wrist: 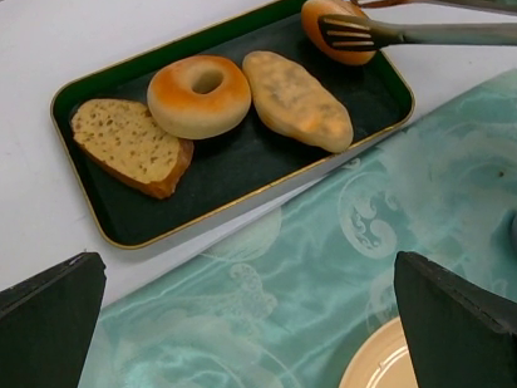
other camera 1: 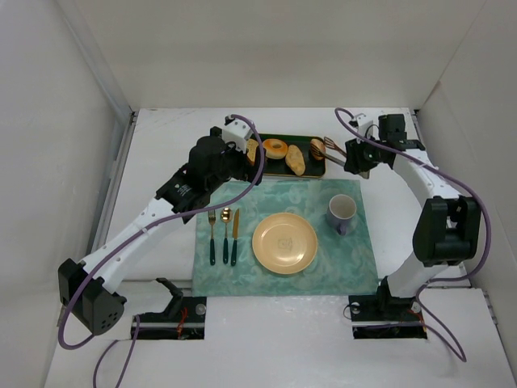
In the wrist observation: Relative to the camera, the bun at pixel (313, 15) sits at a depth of 46.8 cm.
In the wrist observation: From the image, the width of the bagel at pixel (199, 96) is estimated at 9.2 cm.
